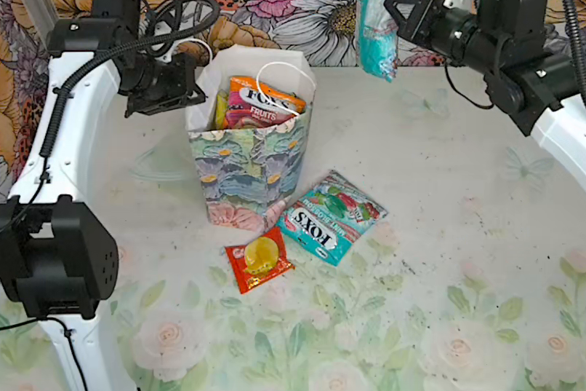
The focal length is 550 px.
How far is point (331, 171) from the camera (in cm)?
105.5
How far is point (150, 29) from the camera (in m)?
0.779
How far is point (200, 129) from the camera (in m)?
0.855
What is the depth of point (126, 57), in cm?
64.4
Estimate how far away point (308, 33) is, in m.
1.201
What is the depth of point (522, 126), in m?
0.584
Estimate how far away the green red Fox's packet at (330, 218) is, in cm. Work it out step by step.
Actual size ≈ 14.9 cm
Opposite edges: (301, 247), (359, 188)
Size in the image = √((359 - 301)² + (247 - 188)²) = 83 px
Depth = focal length × actual size / size in the image = 550 × 14.9 / 83 = 98.7 cm
